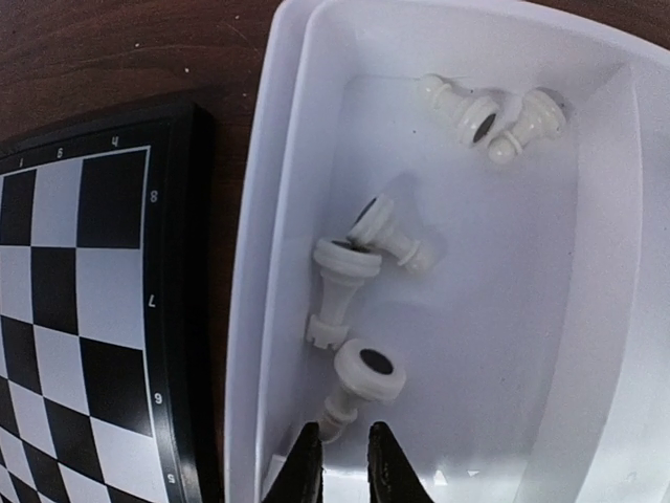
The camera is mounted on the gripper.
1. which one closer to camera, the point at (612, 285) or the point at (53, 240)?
the point at (612, 285)
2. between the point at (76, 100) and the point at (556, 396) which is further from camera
the point at (76, 100)
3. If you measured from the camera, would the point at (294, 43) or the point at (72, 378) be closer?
the point at (294, 43)
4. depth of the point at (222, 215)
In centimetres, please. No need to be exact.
about 11 cm
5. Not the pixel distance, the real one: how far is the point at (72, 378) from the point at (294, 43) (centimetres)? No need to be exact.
about 13 cm
